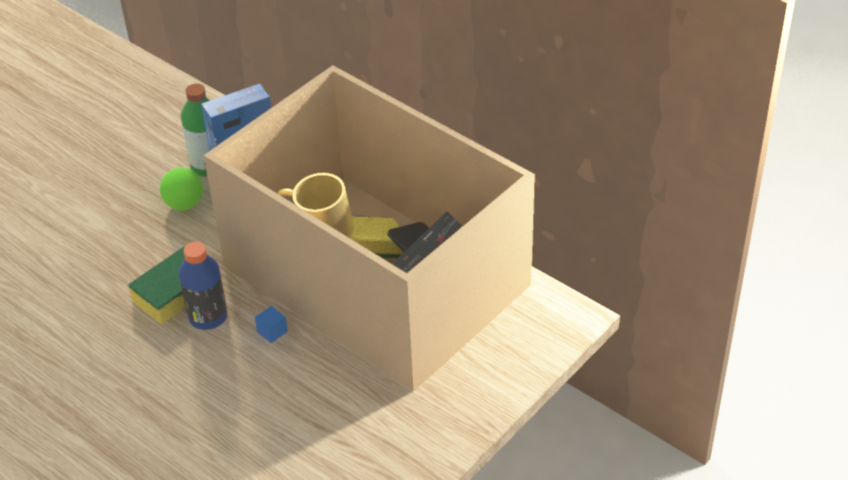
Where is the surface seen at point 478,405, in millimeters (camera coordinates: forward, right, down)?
(1958, 74, 225)

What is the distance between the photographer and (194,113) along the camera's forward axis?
222.3 centimetres

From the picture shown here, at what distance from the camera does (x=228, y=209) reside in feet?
6.719

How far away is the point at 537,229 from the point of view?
2688mm

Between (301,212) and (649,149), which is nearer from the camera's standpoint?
(301,212)

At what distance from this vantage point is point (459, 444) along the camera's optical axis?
1.912 metres

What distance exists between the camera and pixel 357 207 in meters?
2.238

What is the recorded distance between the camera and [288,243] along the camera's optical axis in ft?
6.505

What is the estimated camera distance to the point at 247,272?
212.1 centimetres

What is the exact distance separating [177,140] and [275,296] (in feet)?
1.340

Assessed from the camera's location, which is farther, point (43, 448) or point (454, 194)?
point (454, 194)

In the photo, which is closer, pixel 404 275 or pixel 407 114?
pixel 404 275

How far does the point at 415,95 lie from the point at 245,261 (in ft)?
2.339

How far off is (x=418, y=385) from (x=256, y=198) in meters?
0.339

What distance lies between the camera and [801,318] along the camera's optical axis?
9.911ft

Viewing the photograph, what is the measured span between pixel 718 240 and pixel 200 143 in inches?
33.76

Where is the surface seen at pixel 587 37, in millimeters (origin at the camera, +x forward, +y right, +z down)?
(2307, 262, -324)
